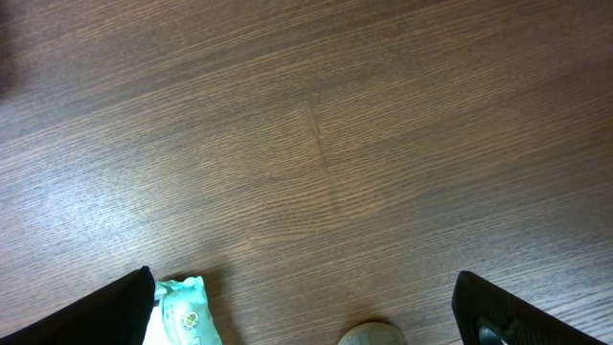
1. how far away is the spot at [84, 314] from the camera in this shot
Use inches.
2.6 in.
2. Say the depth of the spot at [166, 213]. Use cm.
It's about 24.8 cm away.
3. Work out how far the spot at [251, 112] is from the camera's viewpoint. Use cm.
About 24.7 cm.
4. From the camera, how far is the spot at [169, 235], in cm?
Roughly 24.8 cm.
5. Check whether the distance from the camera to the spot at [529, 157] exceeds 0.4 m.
no
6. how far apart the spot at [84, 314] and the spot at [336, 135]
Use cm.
20.3 cm or so.
